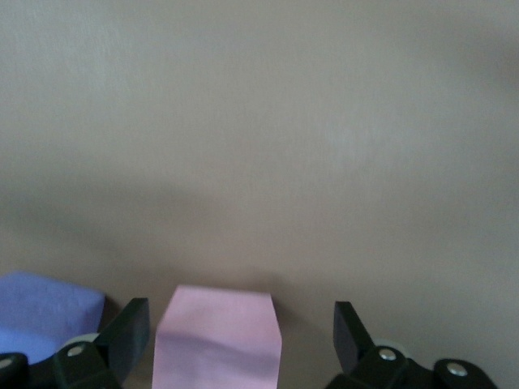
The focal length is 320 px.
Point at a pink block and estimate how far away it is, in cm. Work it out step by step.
Pixel: (219, 338)
Edge pixels: (156, 337), (280, 337)
Size in pixels = 280 - 156 = 124 px
Real size ~ 6.1 cm
Distance from the camera = focal length * real size / size in pixels = 320 * 6.1 / 124 = 15.7 cm
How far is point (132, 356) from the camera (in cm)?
13.1
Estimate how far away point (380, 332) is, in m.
0.22
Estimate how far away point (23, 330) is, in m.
0.15
